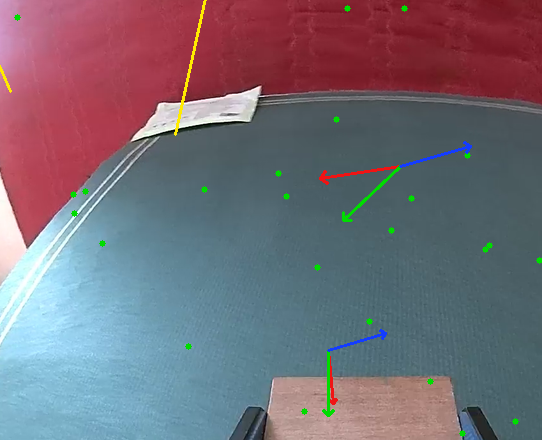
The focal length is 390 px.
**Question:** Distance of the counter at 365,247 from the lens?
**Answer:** 21.3 cm

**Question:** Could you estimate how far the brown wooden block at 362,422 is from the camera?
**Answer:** 9.9 cm

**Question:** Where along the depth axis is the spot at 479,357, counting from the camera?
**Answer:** 13.9 cm

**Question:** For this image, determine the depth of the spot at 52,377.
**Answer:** 17.1 cm

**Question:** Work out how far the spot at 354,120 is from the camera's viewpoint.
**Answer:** 38.9 cm

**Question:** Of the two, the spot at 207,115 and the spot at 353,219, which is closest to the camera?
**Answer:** The spot at 353,219

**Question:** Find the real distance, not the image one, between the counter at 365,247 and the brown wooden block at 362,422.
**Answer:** 12.5 cm

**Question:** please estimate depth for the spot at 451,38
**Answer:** 43.9 cm

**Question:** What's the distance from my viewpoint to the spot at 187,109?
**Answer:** 48.5 cm

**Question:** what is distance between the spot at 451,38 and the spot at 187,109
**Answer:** 34.3 cm

